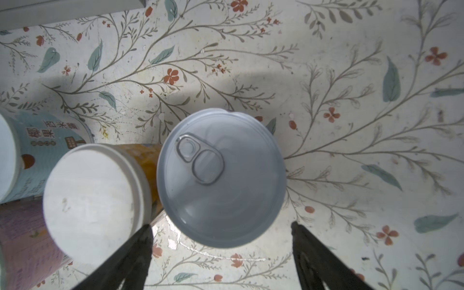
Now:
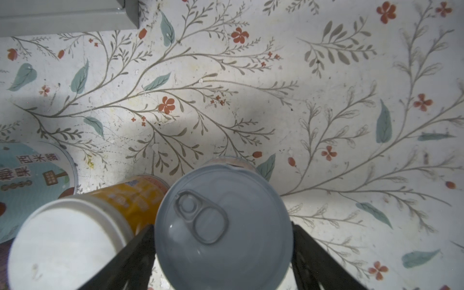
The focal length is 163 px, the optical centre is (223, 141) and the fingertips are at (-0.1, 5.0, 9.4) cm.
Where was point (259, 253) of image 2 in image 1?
[253, 192]
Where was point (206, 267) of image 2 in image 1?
[204, 205]
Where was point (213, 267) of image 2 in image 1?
[210, 205]
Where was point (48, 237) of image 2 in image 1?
[73, 174]
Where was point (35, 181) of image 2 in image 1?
[58, 143]
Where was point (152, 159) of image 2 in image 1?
[159, 127]
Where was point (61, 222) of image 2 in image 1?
[85, 161]
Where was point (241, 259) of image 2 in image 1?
[236, 198]
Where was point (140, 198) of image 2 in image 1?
[153, 156]
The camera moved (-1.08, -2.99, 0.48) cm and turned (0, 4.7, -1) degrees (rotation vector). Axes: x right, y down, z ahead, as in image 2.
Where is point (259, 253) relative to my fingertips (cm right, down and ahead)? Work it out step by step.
Match in image 1: (253, 192)
Lens distortion: small
Without the rotation = (253, 192) rotated by (0, -4.7, 1) degrees = (238, 192)
Parallax in y = 192 − 253 = -61 px
Pixels from centre = 192 − 141 = 51 px
Depth = (focal length × move down − pixels from centre × move ahead) / parallax = (163 × (-2.99) − 51 × 0.48) / (-61) = (-487.37 − 24.48) / (-61) = -511.85 / (-61) = 8.4 cm
Right of the camera ≈ 1.8 cm
Down from the camera ≈ 5.4 cm
Offset = (right, down, depth) − fingertips = (1.8, 5.4, 8.4) − (-0.1, 5.0, 9.4) = (1.9, 0.4, -1.0) cm
If I closed now, would that point be between the fingertips? yes
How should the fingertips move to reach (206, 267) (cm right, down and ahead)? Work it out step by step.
Match in image 1: (204, 205)
Lens distortion: small
Without the rotation = (204, 205) rotated by (0, -4.7, 1) degrees = (189, 205)
Parallax in y = 205 − 267 = -62 px
Pixels from centre = 205 − 141 = 64 px
Depth = (focal length × move down − pixels from centre × move ahead) / parallax = (163 × (-2.99) − 64 × 0.48) / (-62) = (-487.37 − 30.72) / (-62) = -518.09 / (-62) = 8.4 cm
Right of the camera ≈ -0.9 cm
Down from the camera ≈ 6.1 cm
Offset = (right, down, depth) − fingertips = (-0.9, 6.1, 8.4) − (-0.1, 5.0, 9.4) = (-0.8, 1.1, -1.0) cm
If I closed now, would that point be between the fingertips? yes
